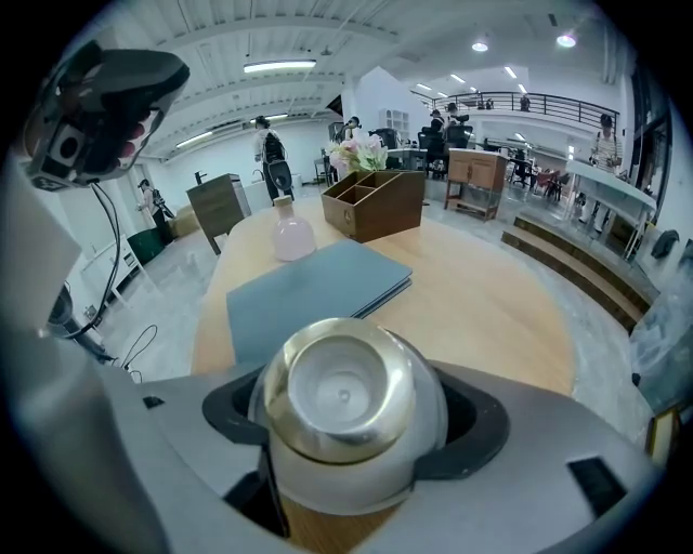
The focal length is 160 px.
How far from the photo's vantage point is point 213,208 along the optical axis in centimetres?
128.2

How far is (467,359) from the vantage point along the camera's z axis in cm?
11.8

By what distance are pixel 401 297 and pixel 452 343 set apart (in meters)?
0.07

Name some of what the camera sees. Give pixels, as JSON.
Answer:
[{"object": "small container", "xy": [344, 405]}]

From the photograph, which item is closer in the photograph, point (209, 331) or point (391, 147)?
point (209, 331)

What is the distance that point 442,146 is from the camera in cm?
233.9

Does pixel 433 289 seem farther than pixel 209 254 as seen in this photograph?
No

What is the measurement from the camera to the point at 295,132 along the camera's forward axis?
3711 mm

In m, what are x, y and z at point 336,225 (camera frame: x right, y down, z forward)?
(-0.033, -0.124, 0.373)

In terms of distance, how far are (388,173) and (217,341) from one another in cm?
39.9

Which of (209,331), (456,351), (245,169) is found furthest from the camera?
(245,169)

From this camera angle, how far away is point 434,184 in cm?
221.7

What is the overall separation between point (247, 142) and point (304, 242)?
5.80 m

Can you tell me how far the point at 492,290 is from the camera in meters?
0.17

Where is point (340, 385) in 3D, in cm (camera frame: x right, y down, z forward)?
(-0.5, 5.5, 7.5)

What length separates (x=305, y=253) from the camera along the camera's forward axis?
0.926ft

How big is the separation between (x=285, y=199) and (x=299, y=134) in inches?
221.98

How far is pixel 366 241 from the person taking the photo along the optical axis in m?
0.30
